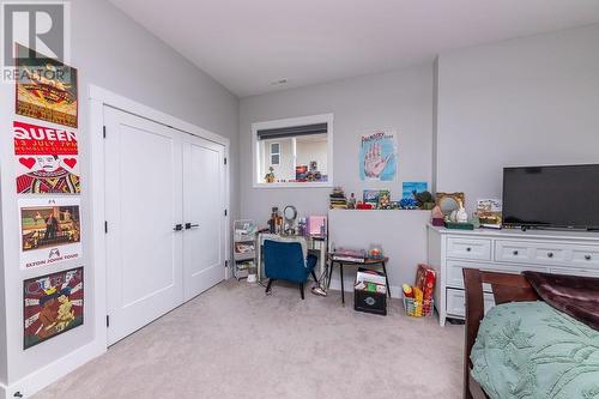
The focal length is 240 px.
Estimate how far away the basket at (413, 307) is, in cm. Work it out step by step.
Endpoints: (403, 306), (433, 309)
True size ~ 31.3 cm
Size in the image = sqrt((433 - 403)**2 + (309 - 306)**2) = 30 px
Distance = focal length * true size / size in the image = 240 * 31.3 / 30 = 250.4 cm
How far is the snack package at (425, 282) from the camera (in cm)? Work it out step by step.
Endpoints: (427, 264), (423, 300)
True size ~ 37.0 cm
Size in the image = sqrt((427 - 423)**2 + (300 - 264)**2) = 36 px
Distance = focal length * true size / size in the image = 240 * 37.0 / 36 = 246.7 cm
